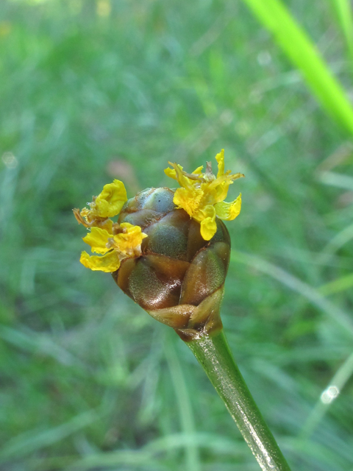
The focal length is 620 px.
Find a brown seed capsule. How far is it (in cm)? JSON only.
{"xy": [174, 266], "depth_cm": 5.9}
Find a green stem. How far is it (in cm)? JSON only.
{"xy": [238, 399], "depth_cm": 6.1}
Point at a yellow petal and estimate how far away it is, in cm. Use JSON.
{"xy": [101, 262], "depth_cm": 6.1}
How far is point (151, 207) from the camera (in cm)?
6.1
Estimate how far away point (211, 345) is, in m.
0.063
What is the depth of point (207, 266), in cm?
5.8
